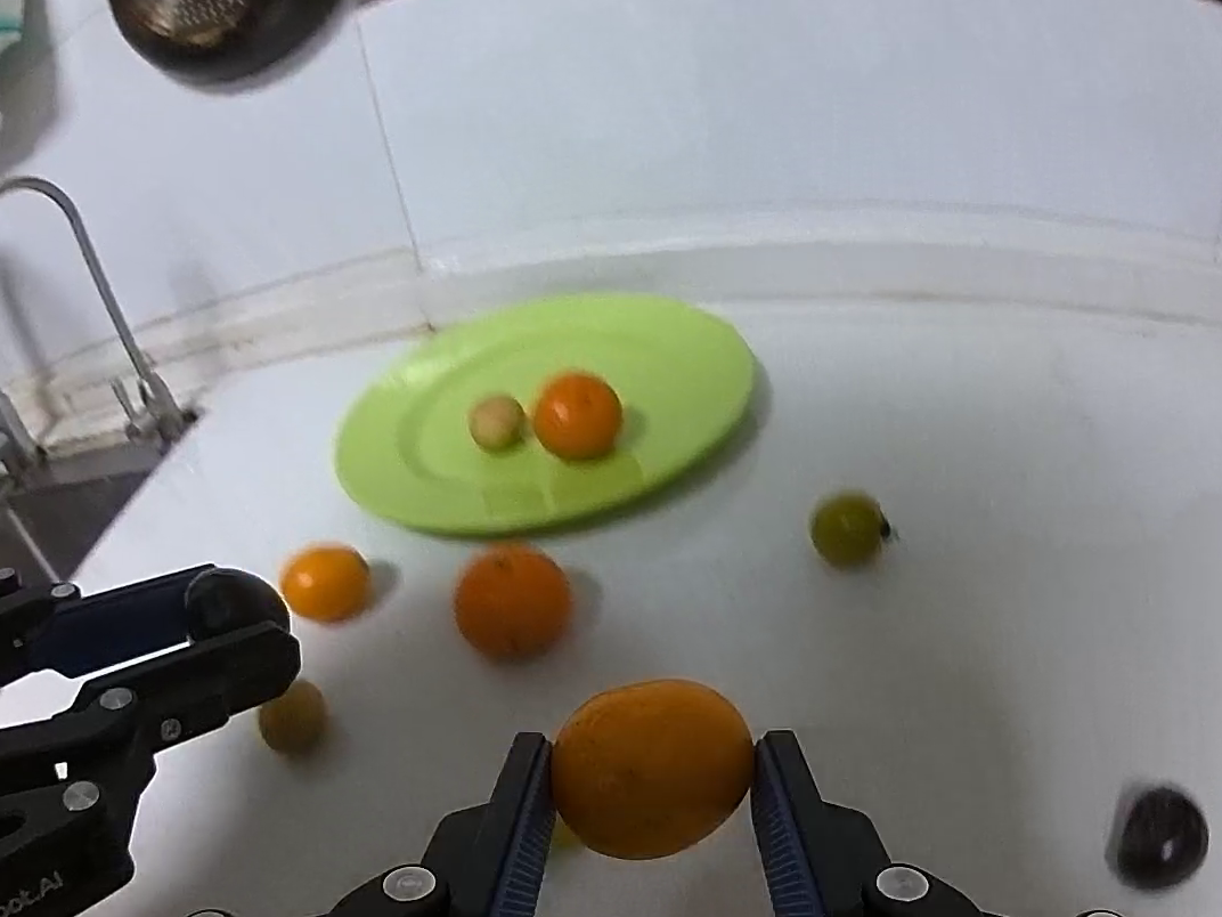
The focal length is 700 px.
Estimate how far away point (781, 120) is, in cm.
36.1
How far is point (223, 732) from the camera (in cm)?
23.3
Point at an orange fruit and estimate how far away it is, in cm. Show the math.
Location: (652, 763)
Edges: (644, 682), (661, 857)
Size in pixels = √((661 - 644)² + (857 - 682)²) = 176 px
Physical size ≈ 2.8 cm
Depth = focal length · physical size / size in pixels = 700 · 2.8 / 176 = 11.1 cm
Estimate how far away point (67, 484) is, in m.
0.467
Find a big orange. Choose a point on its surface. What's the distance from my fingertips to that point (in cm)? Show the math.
Where the fingertips would meet: pixel (658, 754), depth ≈ 12.9 cm
Big orange: pixel (576, 418), depth ≈ 29.6 cm
Forward = object depth - fingertip depth = 29.6 - 12.9 = 16.7 cm
Right of the fingertips ≈ -3.4 cm
Down from the fingertips ≈ -9.8 cm
Total distance = √(forward² + right² + down²) = √(16.7² + (-3.4)² + (-9.8)²) = 19.7 cm
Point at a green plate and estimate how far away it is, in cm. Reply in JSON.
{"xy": [677, 366], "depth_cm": 35.9}
